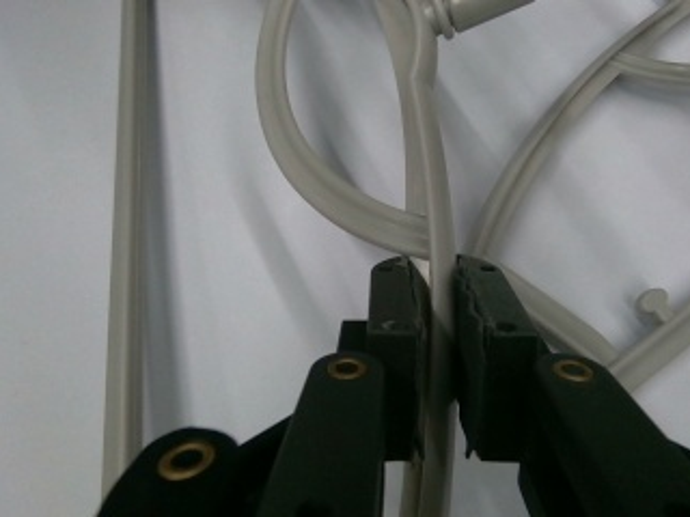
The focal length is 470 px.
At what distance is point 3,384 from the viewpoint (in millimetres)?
147

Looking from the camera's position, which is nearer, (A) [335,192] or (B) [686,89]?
(A) [335,192]

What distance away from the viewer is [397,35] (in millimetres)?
133

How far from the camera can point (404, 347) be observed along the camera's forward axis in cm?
7.4

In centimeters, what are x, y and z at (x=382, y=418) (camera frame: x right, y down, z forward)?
(0.5, 2.1, 6.0)

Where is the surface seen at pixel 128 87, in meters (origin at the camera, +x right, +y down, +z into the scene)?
(-0.079, -0.063, 0.178)

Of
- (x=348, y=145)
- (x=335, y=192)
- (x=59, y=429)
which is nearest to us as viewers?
(x=335, y=192)

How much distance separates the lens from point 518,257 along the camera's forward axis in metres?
0.151

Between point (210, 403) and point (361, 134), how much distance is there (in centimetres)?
10.2

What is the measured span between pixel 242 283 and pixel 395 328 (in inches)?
3.38

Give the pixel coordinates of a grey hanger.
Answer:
(428, 162)

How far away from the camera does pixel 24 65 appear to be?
7.24 inches

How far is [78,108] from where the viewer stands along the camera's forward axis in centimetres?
17.7

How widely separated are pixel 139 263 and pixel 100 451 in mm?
56

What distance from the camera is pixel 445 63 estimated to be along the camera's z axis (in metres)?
0.179

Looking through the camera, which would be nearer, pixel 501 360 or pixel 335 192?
pixel 501 360

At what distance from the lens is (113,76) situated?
181 mm
